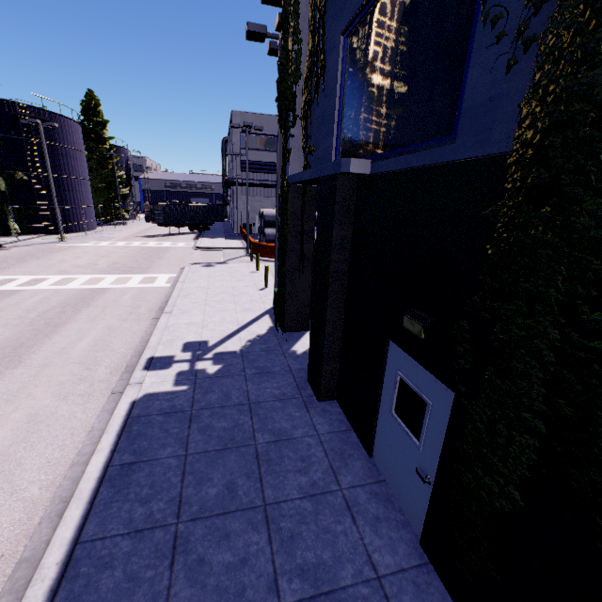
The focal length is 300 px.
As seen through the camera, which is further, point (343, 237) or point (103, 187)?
point (103, 187)

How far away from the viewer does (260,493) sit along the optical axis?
4793 mm

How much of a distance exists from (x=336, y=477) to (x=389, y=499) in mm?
897

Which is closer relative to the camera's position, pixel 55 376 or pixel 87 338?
pixel 55 376

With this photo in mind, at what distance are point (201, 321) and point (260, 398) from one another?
532 centimetres

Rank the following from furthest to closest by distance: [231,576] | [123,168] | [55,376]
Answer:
[123,168] > [55,376] > [231,576]

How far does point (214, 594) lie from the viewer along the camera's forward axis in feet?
11.6

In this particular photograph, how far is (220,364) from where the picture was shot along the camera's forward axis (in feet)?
27.8

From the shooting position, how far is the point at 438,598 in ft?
11.8

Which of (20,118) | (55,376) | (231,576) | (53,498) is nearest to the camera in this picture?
(231,576)

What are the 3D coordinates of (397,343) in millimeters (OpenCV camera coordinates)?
(1455, 646, 4543)

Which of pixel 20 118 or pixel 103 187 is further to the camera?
pixel 103 187

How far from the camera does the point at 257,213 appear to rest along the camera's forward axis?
42250 millimetres

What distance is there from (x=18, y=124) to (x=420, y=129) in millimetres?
39993

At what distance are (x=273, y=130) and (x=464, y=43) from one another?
4152 centimetres

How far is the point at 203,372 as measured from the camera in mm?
8055

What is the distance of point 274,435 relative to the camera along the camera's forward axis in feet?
19.6

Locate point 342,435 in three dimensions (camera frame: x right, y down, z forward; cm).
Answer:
(85, 271, 609)

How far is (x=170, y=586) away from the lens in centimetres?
360

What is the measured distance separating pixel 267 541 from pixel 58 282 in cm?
1794

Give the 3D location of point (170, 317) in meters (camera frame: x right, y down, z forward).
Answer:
(-5.01, 0.63, 11.57)

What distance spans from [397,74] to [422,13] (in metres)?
0.70

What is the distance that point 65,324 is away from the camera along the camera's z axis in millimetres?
11109
